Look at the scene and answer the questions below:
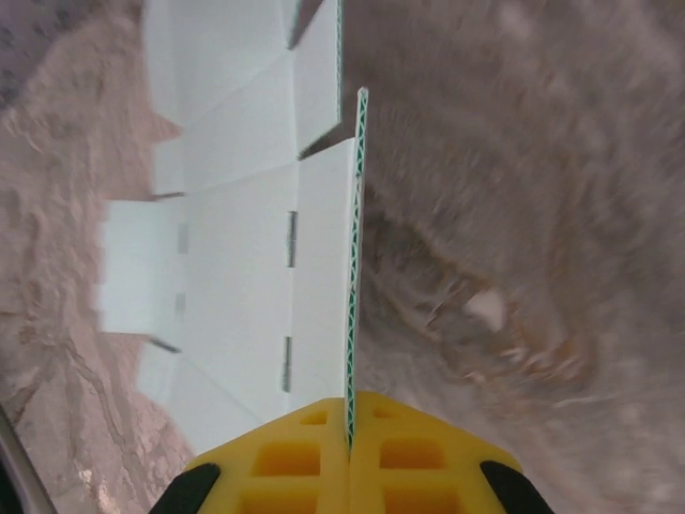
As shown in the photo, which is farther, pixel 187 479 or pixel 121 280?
pixel 121 280

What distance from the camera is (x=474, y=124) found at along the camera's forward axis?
9.91 inches

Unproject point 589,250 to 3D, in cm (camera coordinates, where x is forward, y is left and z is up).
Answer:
(21.2, -12.5, 0.4)

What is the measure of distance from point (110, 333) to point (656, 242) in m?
0.357

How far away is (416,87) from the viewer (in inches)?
10.73

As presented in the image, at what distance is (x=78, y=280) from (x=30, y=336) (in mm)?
66

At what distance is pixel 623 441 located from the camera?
0.187m

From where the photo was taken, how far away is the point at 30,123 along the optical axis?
43.2cm

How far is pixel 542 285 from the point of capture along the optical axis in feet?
0.709

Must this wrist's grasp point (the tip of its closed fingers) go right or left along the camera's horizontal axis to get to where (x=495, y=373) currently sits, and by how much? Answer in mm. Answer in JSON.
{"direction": "right", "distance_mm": 77}

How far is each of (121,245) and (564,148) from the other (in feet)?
1.063

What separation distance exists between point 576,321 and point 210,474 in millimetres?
198

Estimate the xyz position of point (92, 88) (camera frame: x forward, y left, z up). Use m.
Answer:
(0.406, 0.247, 0.166)

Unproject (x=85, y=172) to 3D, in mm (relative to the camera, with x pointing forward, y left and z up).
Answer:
(378, 236, 77)

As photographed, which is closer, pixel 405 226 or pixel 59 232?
pixel 405 226

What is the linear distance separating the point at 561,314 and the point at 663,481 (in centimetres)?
8.0

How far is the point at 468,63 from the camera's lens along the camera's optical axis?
0.263 metres

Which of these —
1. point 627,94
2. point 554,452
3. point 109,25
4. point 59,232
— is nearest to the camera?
point 554,452

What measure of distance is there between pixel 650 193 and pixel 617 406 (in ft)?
0.349

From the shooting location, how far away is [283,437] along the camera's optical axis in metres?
0.073

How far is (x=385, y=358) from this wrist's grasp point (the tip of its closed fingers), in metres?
0.146

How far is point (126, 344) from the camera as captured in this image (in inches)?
12.16

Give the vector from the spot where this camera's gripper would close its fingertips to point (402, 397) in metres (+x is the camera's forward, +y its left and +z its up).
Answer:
(0.134, -0.031, -0.041)

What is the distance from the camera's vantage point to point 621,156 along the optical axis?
0.217 meters

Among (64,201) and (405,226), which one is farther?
(64,201)

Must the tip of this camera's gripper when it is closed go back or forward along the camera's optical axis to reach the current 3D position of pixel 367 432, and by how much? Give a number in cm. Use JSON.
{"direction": "back", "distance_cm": 2.0}

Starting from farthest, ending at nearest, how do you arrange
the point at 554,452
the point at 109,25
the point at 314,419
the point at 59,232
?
the point at 109,25 → the point at 59,232 → the point at 554,452 → the point at 314,419
